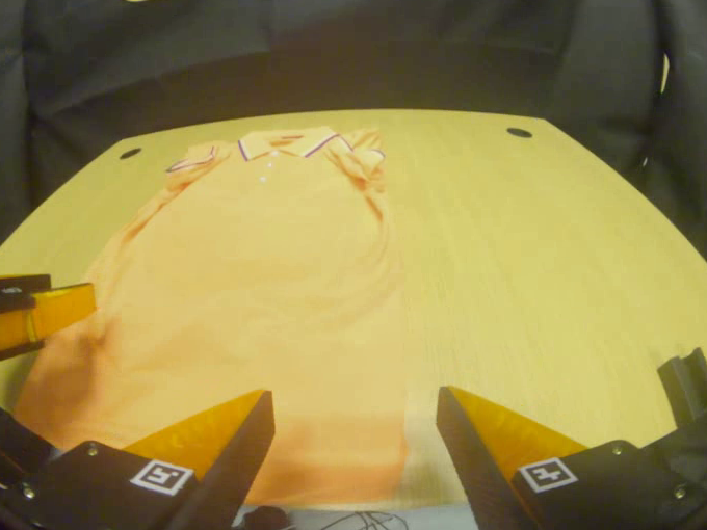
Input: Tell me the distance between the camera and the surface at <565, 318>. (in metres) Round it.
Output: 0.23 m.
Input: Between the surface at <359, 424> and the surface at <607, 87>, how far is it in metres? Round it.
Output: 0.86 m.
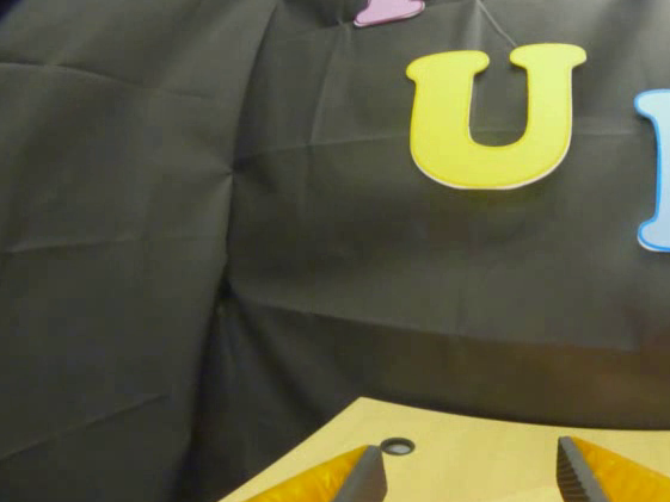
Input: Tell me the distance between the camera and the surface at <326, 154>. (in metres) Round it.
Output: 0.86 m.
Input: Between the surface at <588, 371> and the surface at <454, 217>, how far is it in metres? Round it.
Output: 0.40 m.
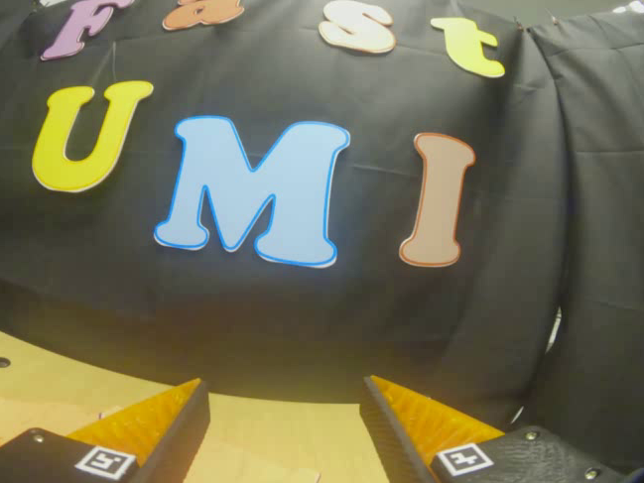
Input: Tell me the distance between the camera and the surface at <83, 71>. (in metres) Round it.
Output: 0.52 m.
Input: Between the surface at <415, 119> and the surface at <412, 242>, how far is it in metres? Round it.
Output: 0.29 m.
